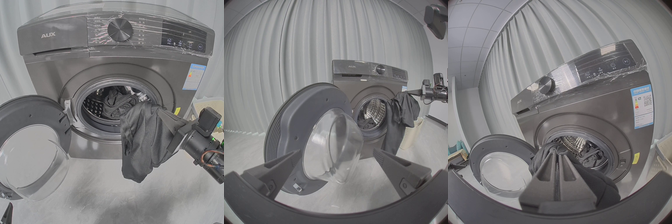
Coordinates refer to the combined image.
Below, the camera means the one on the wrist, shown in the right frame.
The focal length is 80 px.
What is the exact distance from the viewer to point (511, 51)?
0.97m

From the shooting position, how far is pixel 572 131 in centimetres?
26.0

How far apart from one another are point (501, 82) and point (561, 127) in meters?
1.65

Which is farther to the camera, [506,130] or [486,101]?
[486,101]

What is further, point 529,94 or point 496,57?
point 496,57

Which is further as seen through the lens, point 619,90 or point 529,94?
point 529,94

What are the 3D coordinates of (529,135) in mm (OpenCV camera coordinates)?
(-163, 126, 384)

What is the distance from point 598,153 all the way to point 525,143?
0.43m

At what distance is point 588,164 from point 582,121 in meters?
0.35

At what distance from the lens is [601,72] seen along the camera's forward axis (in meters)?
0.16

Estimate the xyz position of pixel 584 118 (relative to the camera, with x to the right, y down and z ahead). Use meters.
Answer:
(0.074, 0.020, 0.228)

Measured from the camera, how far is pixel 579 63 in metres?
0.18

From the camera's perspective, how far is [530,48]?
0.79m

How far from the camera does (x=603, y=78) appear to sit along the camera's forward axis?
6.34 inches

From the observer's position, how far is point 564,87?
215 mm

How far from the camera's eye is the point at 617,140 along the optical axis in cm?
19.5

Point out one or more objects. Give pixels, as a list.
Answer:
- garment (599, 181)

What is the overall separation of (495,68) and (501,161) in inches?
82.61
